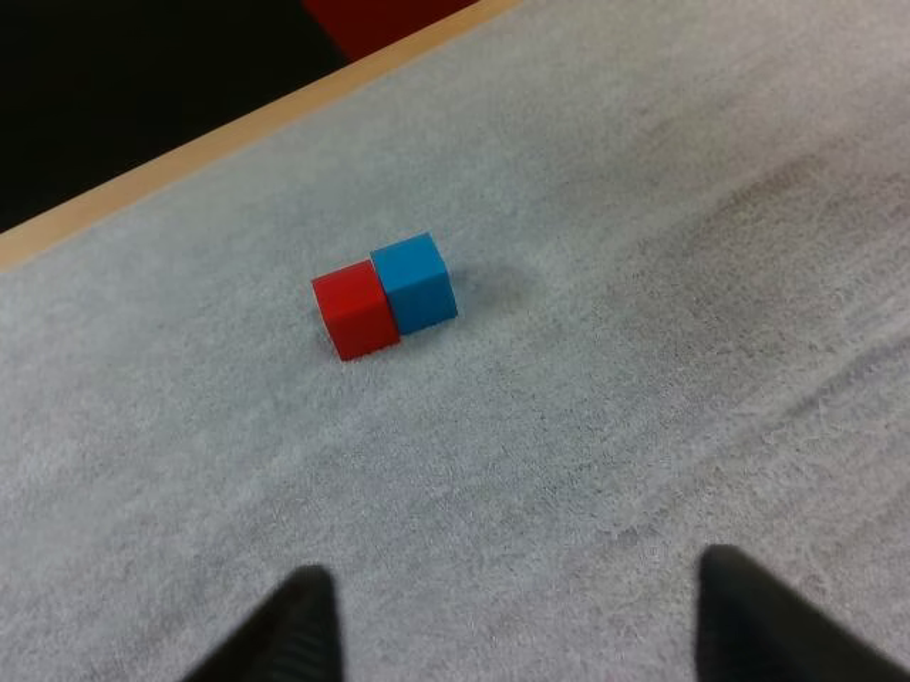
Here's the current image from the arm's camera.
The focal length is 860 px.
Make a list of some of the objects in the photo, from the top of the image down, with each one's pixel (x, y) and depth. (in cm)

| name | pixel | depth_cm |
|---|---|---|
| blue cube | [413, 274] | 51.7 |
| red cube | [356, 313] | 50.9 |

